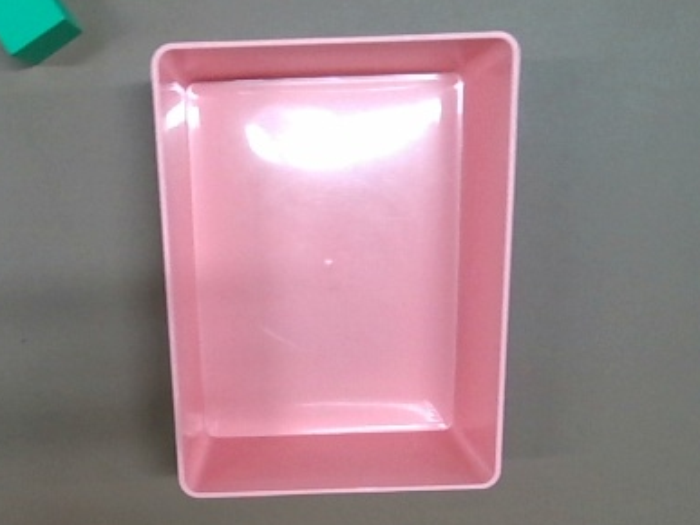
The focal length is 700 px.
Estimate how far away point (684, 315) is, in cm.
59.1
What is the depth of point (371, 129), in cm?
55.5
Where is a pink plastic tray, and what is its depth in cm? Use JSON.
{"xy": [491, 274], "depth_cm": 51.4}
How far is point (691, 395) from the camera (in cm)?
60.9
